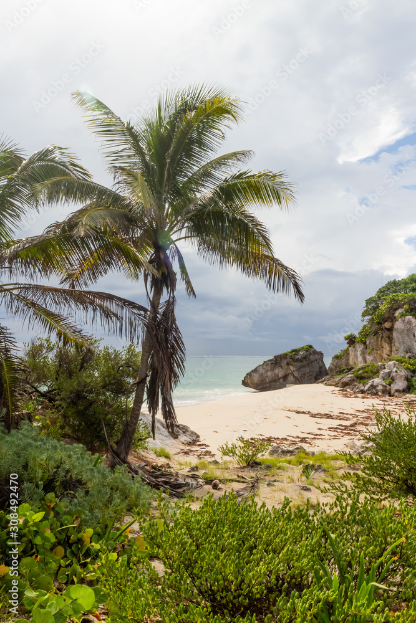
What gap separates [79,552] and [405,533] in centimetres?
260

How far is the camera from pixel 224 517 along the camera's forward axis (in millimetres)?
2354

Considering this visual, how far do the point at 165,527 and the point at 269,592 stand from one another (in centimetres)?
72

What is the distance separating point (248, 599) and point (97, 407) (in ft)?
19.5

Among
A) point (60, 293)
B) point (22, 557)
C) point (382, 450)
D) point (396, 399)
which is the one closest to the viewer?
point (22, 557)

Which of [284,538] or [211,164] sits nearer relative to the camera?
[284,538]

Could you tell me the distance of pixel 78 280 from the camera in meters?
7.55

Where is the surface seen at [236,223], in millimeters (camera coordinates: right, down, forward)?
(588, -1809, 7207)

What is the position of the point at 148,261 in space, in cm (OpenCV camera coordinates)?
(-110, -91, 646)

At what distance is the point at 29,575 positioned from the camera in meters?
2.51

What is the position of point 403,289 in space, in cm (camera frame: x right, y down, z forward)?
(1910, -217, 3441)

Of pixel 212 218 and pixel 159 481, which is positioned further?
pixel 212 218

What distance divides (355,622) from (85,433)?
21.8ft

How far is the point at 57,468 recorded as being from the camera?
11.7 ft

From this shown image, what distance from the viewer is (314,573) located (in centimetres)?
198

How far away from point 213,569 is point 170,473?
5138mm

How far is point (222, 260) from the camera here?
7918 mm

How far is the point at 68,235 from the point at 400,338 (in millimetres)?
25876

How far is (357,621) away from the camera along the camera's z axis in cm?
169

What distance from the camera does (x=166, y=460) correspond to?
8.73 m

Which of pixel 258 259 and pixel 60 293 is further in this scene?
pixel 258 259

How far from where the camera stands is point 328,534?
2258mm

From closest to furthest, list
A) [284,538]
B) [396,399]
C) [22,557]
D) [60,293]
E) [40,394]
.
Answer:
[284,538]
[22,557]
[60,293]
[40,394]
[396,399]
